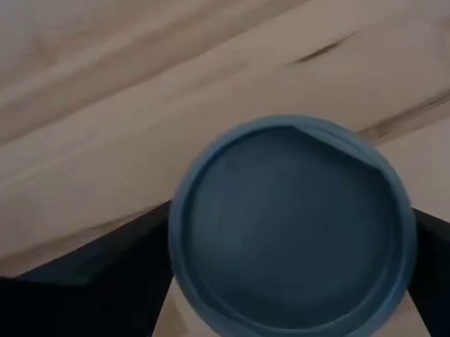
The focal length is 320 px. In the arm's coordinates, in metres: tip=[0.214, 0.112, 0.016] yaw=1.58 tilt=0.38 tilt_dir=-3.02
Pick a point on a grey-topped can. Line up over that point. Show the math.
Grey-topped can: pixel (291, 224)
Going straight down, the gripper lands at: (288, 218)
Offset right in the picture ≈ 0.000 m
Offset up in the picture ≈ 0.001 m
Picture right, in the arm's axes = (cos(yaw), sin(yaw)) = (cos(1.58), sin(1.58)) = (-0.009, 1.000)
Picture up, in the arm's axes = (-sin(yaw), cos(yaw)) = (-1.000, -0.009)
Move = offset right · picture right + offset up · picture up = 0.000 · (-0.009, 1.000) + 0.001 · (-1.000, -0.009) = (-0.001, 0.000) m
Target = tip + move = (0.214, 0.112) + (-0.001, 0.000) = (0.213, 0.112) m
Length of the move = √((-0.001)² + 0.000²) = 0.001 m
Lined up already (within 0.02 m)? 0.001 < 0.02, so yes
